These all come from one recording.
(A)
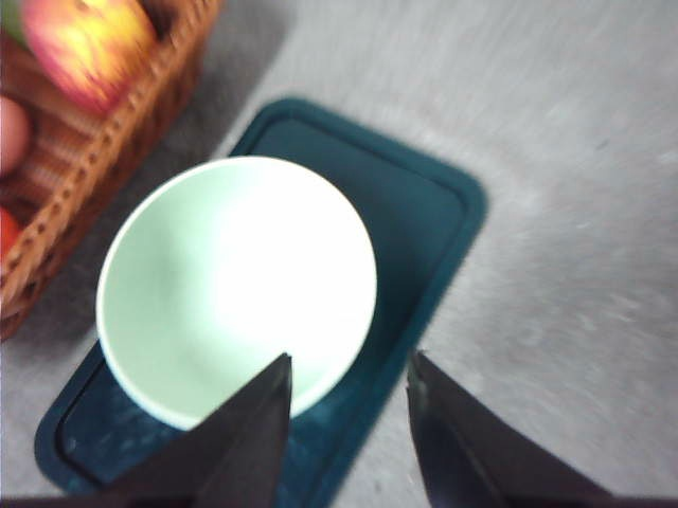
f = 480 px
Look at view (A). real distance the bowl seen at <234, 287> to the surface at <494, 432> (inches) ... 8.6
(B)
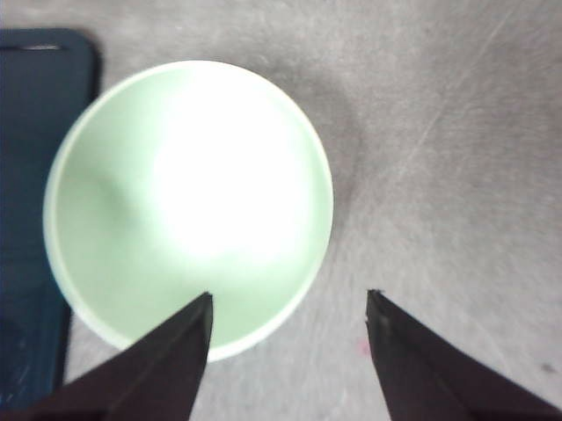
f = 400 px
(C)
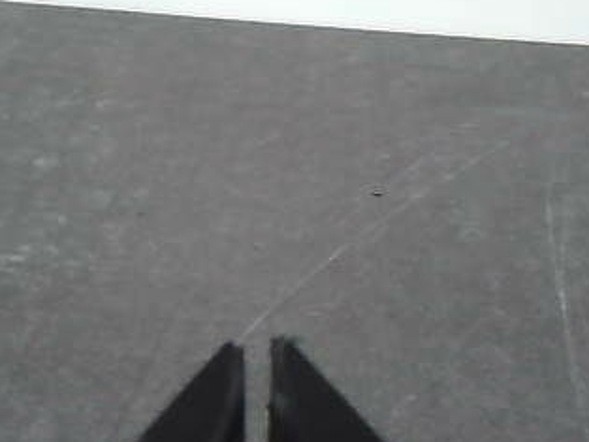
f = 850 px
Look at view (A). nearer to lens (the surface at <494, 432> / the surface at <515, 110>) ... surface at <494, 432>
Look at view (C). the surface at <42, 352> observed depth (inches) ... 13.3
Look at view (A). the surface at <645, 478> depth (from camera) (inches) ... 9.5
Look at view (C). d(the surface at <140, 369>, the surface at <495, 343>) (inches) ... 5.9
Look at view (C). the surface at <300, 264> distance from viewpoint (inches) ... 16.1
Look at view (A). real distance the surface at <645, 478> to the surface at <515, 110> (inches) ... 8.6
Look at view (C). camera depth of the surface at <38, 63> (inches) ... 23.4
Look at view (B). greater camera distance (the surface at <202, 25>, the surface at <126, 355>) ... surface at <202, 25>
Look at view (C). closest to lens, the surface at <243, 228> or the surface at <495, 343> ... surface at <495, 343>
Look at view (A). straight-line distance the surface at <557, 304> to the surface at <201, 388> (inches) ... 7.8
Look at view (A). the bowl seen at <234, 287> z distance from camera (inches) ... 11.1
